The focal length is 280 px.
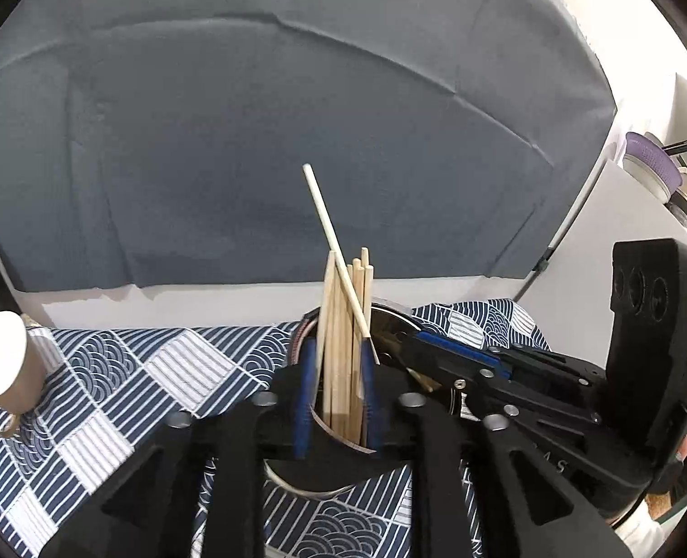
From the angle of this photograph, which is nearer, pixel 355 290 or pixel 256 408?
pixel 256 408

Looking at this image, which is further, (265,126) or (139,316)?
(139,316)

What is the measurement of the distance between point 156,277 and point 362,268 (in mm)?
279

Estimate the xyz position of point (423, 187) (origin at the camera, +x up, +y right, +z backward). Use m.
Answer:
(0.122, 0.107, -0.349)

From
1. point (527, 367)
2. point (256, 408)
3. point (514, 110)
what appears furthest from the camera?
point (514, 110)

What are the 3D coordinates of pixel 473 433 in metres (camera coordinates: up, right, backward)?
(-0.047, 0.040, -0.068)

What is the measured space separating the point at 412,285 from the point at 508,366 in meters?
0.380

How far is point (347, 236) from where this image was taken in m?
0.366

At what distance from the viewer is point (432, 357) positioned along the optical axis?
13.2 cm

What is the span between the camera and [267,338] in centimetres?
31.7

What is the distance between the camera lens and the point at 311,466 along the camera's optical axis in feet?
0.461

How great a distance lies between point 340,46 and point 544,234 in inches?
26.28

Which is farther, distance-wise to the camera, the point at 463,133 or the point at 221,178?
the point at 463,133

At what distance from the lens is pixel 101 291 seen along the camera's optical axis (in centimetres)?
26.9

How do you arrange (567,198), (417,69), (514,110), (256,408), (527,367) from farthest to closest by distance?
1. (567,198)
2. (514,110)
3. (417,69)
4. (527,367)
5. (256,408)

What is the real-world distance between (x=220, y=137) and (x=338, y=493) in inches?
13.94

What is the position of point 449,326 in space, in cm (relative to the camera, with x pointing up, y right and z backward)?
(-8.0, 17.8, -44.0)

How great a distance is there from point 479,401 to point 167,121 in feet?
0.984

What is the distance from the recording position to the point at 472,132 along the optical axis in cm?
30.5

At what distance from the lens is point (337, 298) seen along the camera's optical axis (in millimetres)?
158

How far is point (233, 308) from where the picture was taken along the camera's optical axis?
36.7 centimetres

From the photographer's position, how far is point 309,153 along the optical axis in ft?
0.864

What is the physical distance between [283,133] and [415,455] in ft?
0.878
